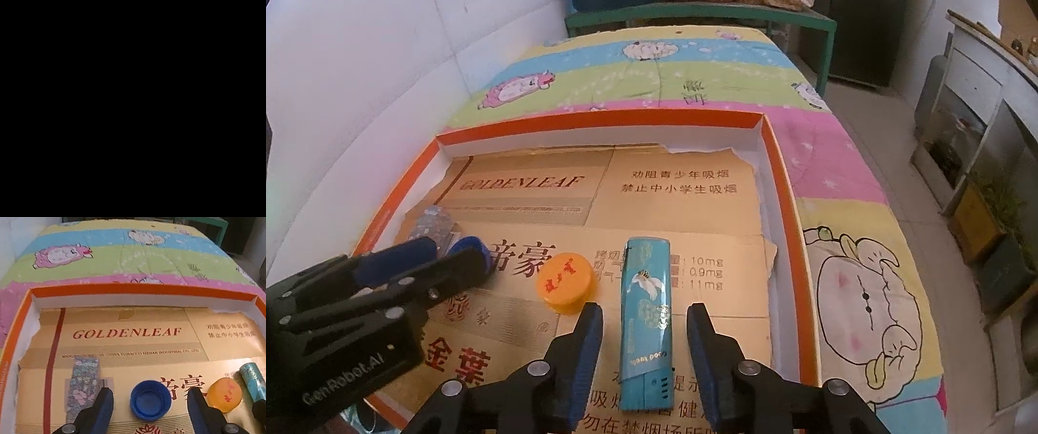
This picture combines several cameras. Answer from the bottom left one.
From the lens, the pastel cartoon blanket located at 122,263 is about 31.1 cm away.
The camera is separated from the floral lighter located at 82,384 by 12.5 cm.
The vector from the orange cap located at 224,394 to the floral lighter located at 82,384 has a length of 11.2 cm.
Of the pair point 246,310 and the blue bottle cap located at 150,403, the one farther out is point 246,310.
